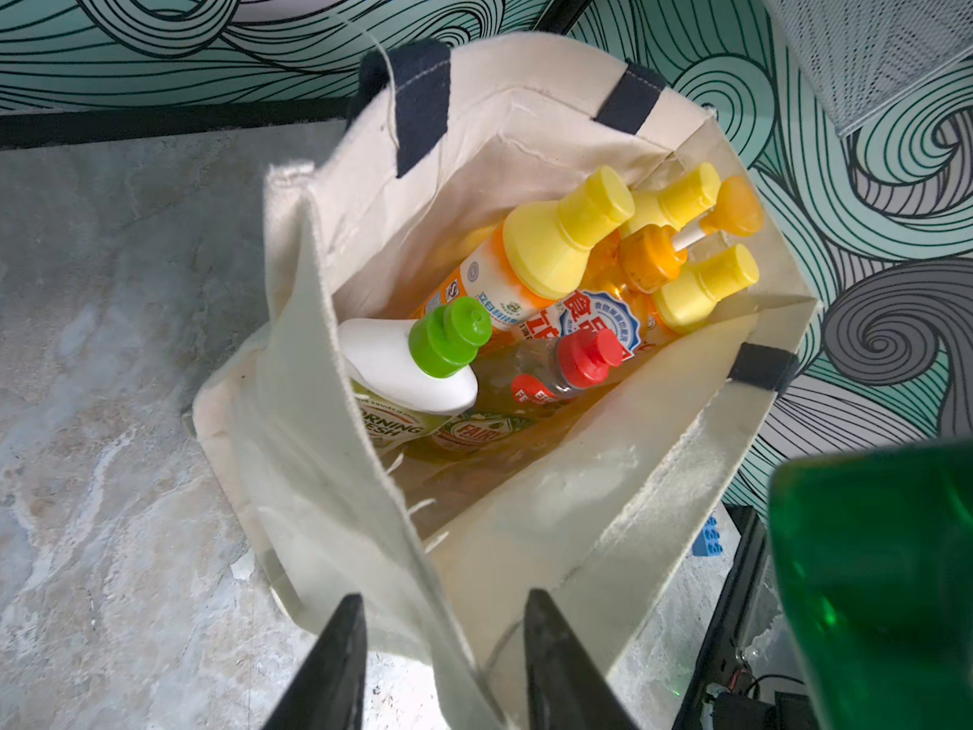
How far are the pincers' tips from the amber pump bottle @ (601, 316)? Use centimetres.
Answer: roughly 19.6 centimetres
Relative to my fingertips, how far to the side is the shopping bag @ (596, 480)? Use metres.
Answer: Estimate: 0.070 metres right.
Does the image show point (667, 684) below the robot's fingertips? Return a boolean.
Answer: True.
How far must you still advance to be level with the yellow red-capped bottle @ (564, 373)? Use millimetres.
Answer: About 146 millimetres, forward only.
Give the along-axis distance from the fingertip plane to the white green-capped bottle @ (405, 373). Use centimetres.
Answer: That'd be 13.4 centimetres.
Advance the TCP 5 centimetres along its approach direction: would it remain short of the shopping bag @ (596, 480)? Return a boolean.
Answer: True
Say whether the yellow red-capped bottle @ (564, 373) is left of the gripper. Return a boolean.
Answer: False
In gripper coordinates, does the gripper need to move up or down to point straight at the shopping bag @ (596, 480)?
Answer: Move the gripper down.
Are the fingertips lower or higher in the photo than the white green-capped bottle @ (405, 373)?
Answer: In the photo, the fingertips appear lower than the white green-capped bottle @ (405, 373).
